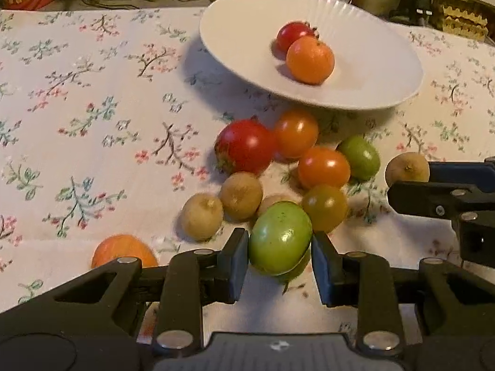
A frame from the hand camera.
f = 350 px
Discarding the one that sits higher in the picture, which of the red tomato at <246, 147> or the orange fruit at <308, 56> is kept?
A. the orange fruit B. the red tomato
B
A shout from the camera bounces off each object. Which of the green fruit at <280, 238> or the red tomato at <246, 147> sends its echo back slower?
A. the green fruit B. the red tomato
B
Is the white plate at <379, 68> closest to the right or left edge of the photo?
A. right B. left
A
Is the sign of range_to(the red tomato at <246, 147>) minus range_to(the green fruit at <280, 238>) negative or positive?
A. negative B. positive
B
